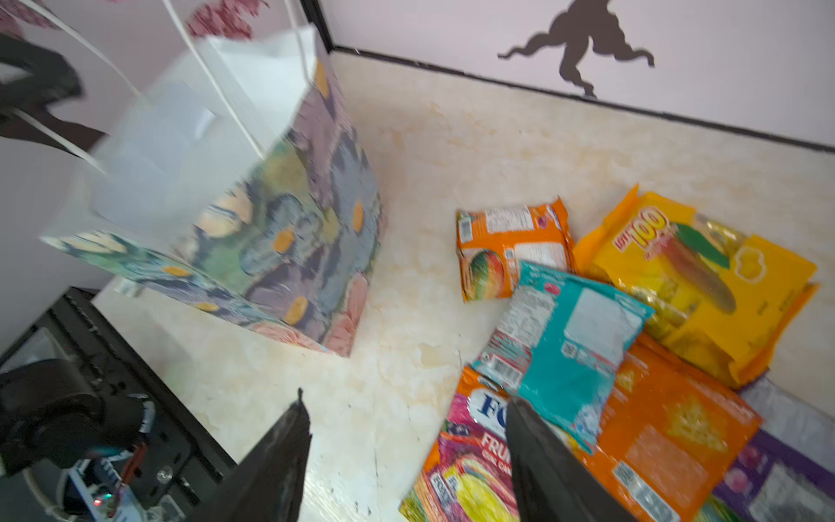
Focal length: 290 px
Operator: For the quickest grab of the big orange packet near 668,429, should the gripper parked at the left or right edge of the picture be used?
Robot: Right.
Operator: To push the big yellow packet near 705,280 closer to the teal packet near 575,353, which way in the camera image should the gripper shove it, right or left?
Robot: Left.
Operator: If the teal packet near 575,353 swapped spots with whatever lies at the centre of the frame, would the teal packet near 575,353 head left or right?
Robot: Left.
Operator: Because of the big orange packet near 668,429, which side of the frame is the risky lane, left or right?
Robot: Right.
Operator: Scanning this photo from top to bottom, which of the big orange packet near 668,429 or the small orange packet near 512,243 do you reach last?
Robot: The big orange packet.
